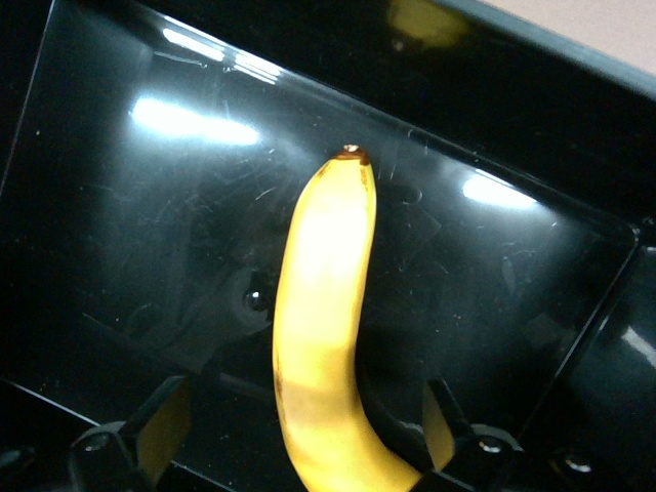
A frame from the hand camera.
The banana seen at (323, 338) sits three centimetres from the gripper's fingertips.
